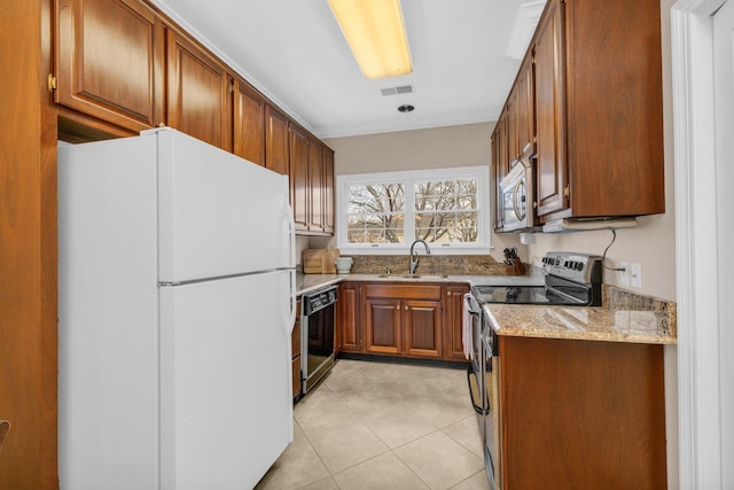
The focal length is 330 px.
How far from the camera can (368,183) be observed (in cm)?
413

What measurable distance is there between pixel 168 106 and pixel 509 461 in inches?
92.7

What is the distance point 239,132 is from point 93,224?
53.2 inches

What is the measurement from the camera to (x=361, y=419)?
2.33 meters

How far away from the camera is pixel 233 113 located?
7.64 ft

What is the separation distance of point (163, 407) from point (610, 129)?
6.73ft

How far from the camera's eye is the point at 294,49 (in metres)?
2.44

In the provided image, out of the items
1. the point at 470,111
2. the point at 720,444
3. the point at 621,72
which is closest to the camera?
the point at 720,444

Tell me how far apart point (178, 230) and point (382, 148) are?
321cm

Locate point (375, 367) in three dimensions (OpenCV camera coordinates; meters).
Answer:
(0.09, 1.23, 3.29)

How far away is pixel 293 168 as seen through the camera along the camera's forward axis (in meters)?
3.15

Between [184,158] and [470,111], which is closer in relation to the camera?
[184,158]

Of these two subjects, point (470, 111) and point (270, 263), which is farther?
point (470, 111)

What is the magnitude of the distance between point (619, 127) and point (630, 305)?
0.80 meters

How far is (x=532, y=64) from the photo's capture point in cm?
198

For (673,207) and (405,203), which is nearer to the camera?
(673,207)

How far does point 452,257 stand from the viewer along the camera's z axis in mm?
3814

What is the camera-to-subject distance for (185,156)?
1.21 m

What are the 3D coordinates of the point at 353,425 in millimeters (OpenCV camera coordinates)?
(-91, 1237, 2260)

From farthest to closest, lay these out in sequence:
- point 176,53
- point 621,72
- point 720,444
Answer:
point 176,53 → point 621,72 → point 720,444

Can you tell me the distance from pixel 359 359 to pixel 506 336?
7.75ft

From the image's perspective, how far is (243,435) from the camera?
4.92 feet

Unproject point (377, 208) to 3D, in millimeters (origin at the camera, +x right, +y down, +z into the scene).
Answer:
(137, -461, 4129)
